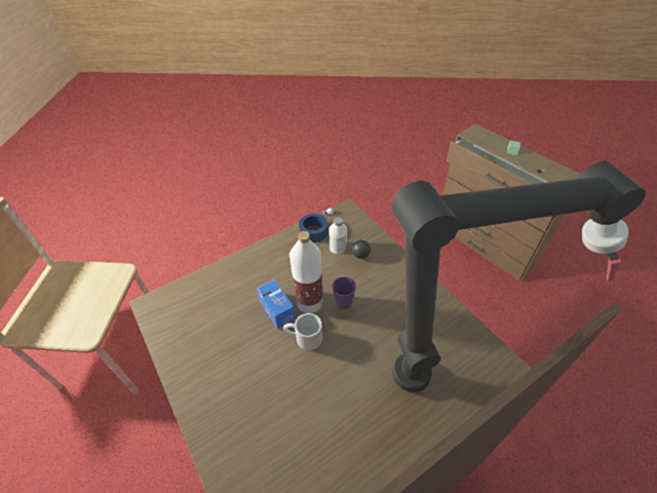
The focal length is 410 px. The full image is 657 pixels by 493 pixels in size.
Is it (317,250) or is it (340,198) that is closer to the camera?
(317,250)

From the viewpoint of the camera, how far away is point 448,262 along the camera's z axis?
244.6cm

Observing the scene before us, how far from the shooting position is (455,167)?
227.8 cm

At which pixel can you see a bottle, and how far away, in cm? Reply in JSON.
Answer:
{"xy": [307, 274], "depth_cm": 116.4}

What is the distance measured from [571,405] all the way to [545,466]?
326 millimetres

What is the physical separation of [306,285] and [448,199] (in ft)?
2.03

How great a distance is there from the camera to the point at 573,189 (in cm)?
74.0

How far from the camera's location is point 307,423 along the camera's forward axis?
1079mm

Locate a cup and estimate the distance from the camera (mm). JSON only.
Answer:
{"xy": [344, 289], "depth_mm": 1325}

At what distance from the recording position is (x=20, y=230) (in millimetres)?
1701

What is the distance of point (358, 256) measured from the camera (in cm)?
142.1

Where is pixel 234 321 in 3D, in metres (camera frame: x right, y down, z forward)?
(-0.295, 0.237, 1.292)

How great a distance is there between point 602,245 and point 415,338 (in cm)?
44.7

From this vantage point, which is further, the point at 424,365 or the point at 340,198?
the point at 340,198

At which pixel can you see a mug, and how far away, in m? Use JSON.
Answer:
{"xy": [307, 328], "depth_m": 1.267}

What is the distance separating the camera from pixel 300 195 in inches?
113.32

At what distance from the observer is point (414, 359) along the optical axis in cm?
100.8

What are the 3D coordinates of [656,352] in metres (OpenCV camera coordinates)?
(1.620, 0.525, 2.031)

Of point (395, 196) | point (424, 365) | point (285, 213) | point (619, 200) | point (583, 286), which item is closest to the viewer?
point (395, 196)

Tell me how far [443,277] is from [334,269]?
45.17 inches
